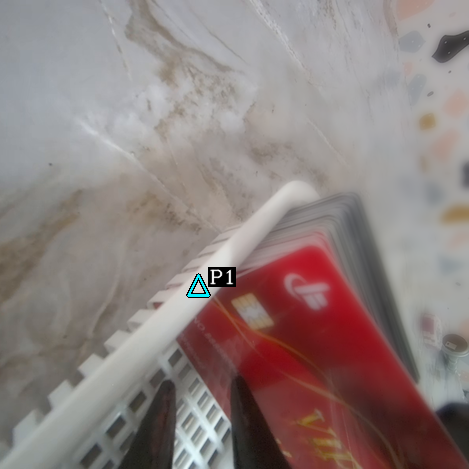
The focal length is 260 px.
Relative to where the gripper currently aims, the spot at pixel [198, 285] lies 0.1 cm left and 5.0 cm up.
